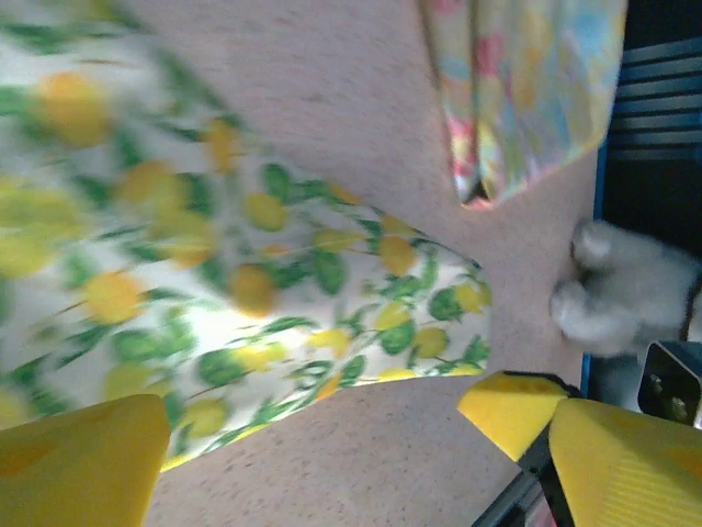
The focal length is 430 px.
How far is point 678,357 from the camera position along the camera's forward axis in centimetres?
20.0

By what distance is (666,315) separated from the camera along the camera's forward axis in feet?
1.354

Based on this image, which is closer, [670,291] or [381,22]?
[381,22]

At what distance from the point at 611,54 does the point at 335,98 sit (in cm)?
29.3

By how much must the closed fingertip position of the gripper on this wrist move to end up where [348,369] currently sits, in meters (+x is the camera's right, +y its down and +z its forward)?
(-0.003, 0.023, 0.137)

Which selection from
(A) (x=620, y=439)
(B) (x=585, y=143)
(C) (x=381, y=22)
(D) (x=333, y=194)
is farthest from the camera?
(B) (x=585, y=143)

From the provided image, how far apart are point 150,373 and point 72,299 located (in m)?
0.042

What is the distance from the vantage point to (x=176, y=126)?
16.1cm

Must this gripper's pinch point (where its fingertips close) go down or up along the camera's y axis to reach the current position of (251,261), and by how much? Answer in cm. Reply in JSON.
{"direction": "up", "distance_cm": 3.5}

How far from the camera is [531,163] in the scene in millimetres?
332

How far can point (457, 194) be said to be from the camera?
32.7 centimetres

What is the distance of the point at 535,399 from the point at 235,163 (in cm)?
21.7

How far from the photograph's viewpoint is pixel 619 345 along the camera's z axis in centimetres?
45.4

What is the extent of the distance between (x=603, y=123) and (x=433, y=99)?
21.7 cm

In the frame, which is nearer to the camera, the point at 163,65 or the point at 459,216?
the point at 163,65

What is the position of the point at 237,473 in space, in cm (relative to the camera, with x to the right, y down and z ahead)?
(-6.4, 11.8, 23.8)

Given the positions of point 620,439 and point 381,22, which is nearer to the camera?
point 620,439

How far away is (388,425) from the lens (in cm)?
32.0

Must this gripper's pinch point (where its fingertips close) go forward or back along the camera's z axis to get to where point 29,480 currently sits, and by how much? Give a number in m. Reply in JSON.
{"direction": "back", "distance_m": 0.034}

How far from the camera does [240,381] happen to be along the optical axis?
7.59 inches

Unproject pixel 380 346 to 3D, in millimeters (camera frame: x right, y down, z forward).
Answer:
(16, 47, 242)

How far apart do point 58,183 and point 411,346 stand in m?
0.185

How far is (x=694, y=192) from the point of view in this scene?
0.474 m

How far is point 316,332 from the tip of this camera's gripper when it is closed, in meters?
0.102

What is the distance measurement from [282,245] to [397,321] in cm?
8.5

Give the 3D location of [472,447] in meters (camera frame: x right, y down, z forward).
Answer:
(0.117, 0.178, 0.411)

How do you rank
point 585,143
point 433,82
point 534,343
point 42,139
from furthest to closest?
point 534,343, point 585,143, point 433,82, point 42,139
